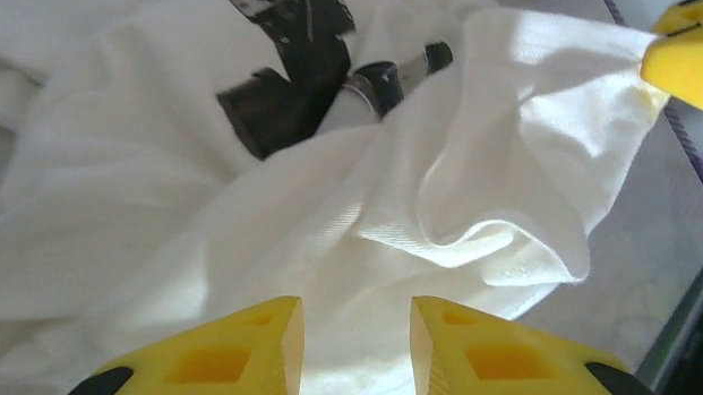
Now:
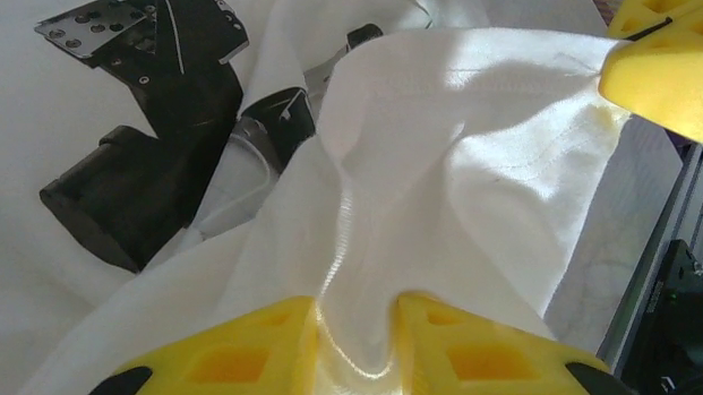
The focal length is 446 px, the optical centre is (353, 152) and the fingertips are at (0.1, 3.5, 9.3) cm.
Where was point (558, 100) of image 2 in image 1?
[608, 74]
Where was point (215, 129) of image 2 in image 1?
[328, 86]
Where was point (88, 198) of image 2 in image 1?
[241, 109]
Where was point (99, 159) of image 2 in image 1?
[251, 85]
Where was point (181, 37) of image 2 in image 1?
[313, 15]
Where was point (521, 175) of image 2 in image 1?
[575, 132]
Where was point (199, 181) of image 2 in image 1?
[313, 121]
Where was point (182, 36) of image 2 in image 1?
[313, 15]
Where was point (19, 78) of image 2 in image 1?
[209, 21]
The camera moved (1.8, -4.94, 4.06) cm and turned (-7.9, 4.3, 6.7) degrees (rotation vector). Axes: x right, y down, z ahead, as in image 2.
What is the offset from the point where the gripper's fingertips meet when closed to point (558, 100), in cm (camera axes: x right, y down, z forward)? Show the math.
Same point in image 1: (608, 74)
Lens distortion: small
Without the rotation = (608, 74) rotated by (7.9, -4.3, -6.7) degrees = (560, -15)
Parallax in y = -15 - 100 = -115 px
Pixels from centre = -15 - 152 = -167 px
Depth = (focal length * move down - pixels from centre * move ahead) / parallax = (446 * (-4.94) - (-167) * 4.06) / (-115) = (-2203.24 - (-678.02)) / (-115) = -1525.22 / (-115) = 13.3 cm
Right of the camera = (x - centre x) * depth / focal length = (558 - 353) * 13.3 / 446 = 6.1 cm
Down from the camera = (y - centre y) * depth / focal length = (100 - 152) * 13.3 / 446 = -1.6 cm
Offset = (right, down, depth) - fingertips = (6.1, -1.6, 13.3) - (0.1, 3.5, 9.3) = (6.0, -5.1, 4.0) cm
Would closing now pinch that exact spot? no
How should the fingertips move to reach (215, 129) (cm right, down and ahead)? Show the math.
Same point in image 1: (328, 86)
Lens distortion: small
Without the rotation = (328, 86) rotated by (7.9, -4.3, -6.7) degrees = (281, 26)
Parallax in y = 26 - 129 = -103 px
Pixels from centre = 26 - 152 = -126 px
Depth = (focal length * move down - pixels from centre * move ahead) / parallax = (446 * (-4.94) - (-126) * 4.06) / (-103) = (-2203.24 - (-511.56)) / (-103) = -1691.68 / (-103) = 16.4 cm
Right of the camera = (x - centre x) * depth / focal length = (215 - 353) * 16.4 / 446 = -5.1 cm
Down from the camera = (y - centre y) * depth / focal length = (129 - 152) * 16.4 / 446 = -0.8 cm
Offset = (right, down, depth) - fingertips = (-5.1, -0.8, 16.4) - (0.1, 3.5, 9.3) = (-5.2, -4.3, 7.1) cm
Would closing now pinch that exact spot? no
